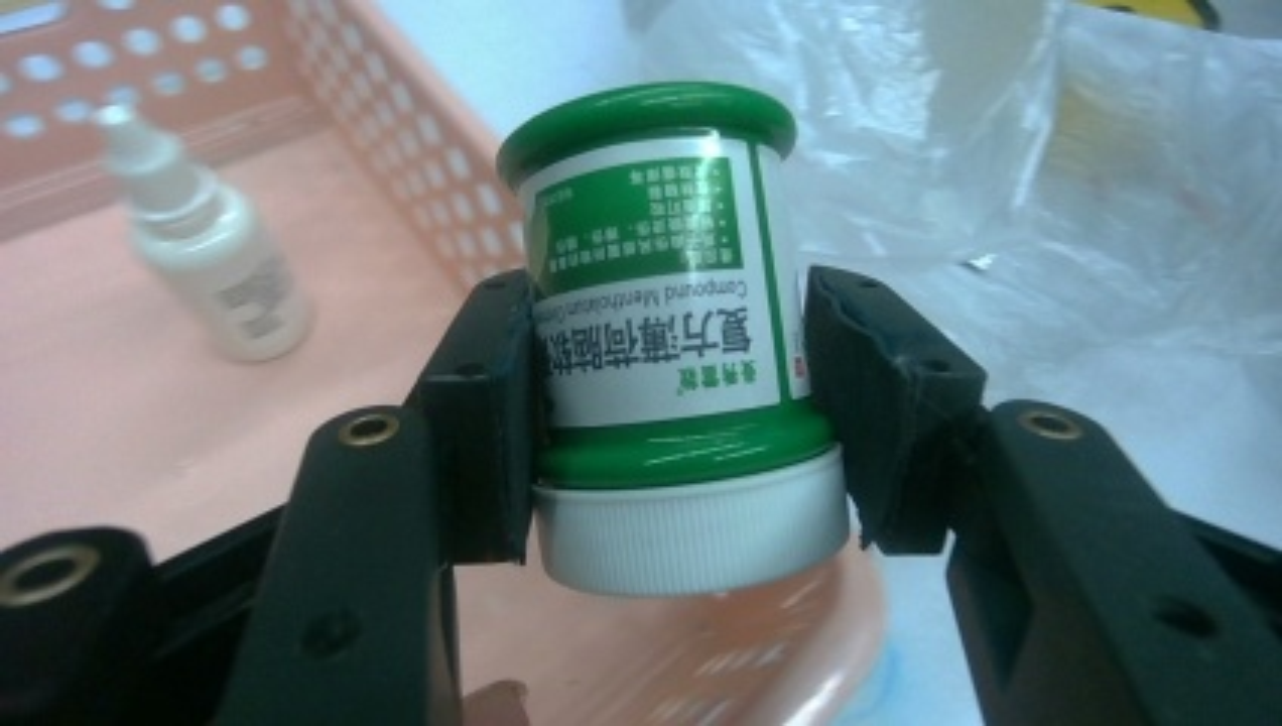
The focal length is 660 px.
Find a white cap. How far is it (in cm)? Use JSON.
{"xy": [718, 536], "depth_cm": 8.1}
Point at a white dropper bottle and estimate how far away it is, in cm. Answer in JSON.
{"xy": [201, 240], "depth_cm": 16.8}
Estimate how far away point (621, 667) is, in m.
0.179
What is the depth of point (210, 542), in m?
0.070
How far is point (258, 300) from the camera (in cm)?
18.9
